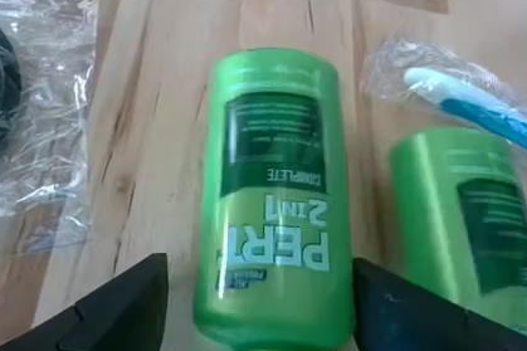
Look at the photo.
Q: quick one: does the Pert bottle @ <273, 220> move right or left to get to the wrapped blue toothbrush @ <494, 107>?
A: right
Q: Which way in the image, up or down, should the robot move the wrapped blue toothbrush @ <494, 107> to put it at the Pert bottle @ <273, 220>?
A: down
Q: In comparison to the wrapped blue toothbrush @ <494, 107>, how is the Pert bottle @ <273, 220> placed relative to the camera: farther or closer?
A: closer
